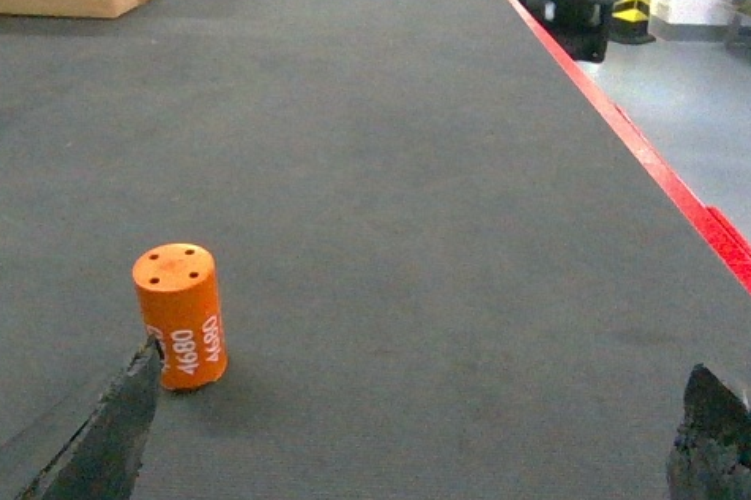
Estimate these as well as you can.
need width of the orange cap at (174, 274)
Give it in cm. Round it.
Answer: About 4 centimeters across.
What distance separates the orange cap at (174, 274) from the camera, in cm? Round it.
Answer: About 36 centimeters.
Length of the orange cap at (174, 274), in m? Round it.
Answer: It comes to about 0.09 meters.
